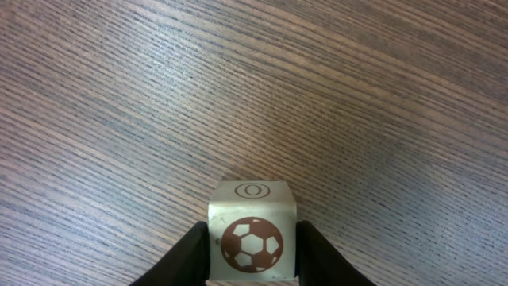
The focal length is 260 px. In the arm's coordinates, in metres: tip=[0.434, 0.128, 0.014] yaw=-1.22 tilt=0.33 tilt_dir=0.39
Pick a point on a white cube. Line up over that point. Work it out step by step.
White cube: at (252, 205)
Where the gripper would land: (251, 234)
Gap right in the image ≈ 0.001 m
Gap up in the image ≈ 0.015 m
Image right, in the arm's axes = (cos(yaw), sin(yaw)) = (cos(-1.22), sin(-1.22)) = (0.344, -0.939)
Image up, in the arm's axes = (-sin(yaw), cos(yaw)) = (0.939, 0.344)
Move = gap right × image right + gap up × image up = 0.001 × (0.344, -0.939) + 0.015 × (0.939, 0.344) = (0.014, 0.004) m
Target = tip + move = (0.434, 0.128) + (0.014, 0.004) = (0.448, 0.132) m
Distance to move = √(0.014² + 0.004²) = 0.015 m
Lined up already (within 0.02 m)? 0.015 < 0.02, so yes
